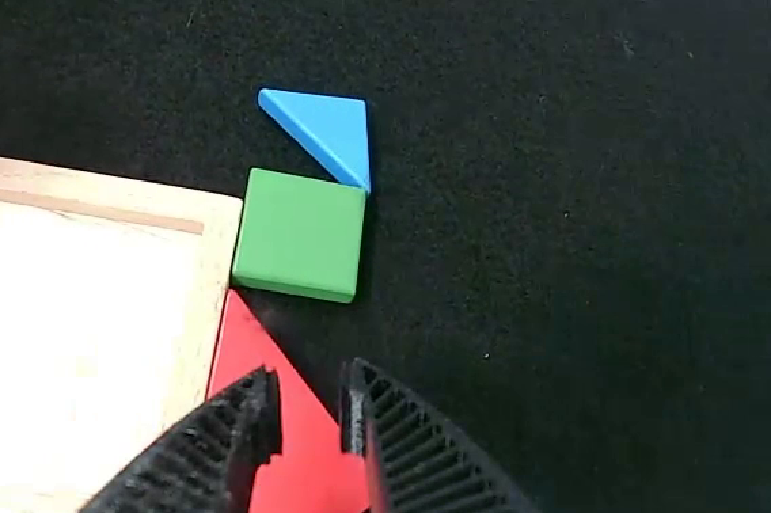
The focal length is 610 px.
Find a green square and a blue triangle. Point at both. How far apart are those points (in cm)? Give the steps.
Green square: pixel (300, 235), depth: about 17.7 cm
Blue triangle: pixel (325, 129), depth: about 19.2 cm
Difference in the image plane: about 3.5 cm
Depth difference = 19.2 - 17.7 = 1.5 cm
Total distance = sqrt(difference in the image plane^2 + depth difference^2) = sqrt(3.5^2 + 1.5^2) = 3.8 cm
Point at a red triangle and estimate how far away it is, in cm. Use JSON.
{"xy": [289, 487], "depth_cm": 15.7}
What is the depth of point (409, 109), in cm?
21.0
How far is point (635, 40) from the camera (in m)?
0.236
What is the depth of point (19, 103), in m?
0.190
